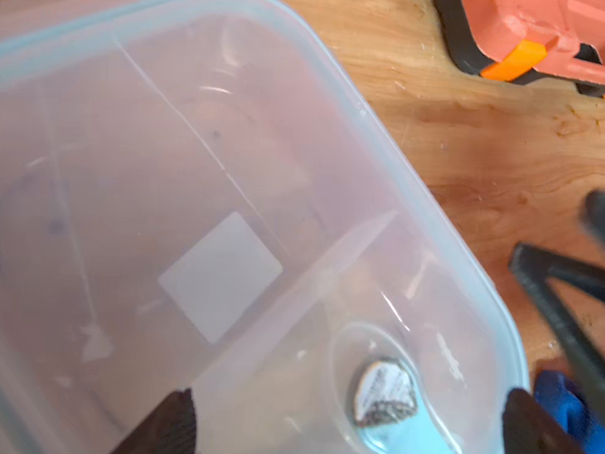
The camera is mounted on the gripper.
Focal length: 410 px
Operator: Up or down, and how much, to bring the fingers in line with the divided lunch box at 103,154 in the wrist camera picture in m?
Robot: 0.019 metres up.
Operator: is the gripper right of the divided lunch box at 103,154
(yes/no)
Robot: Yes.
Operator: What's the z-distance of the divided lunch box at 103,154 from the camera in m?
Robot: 0.172 metres.
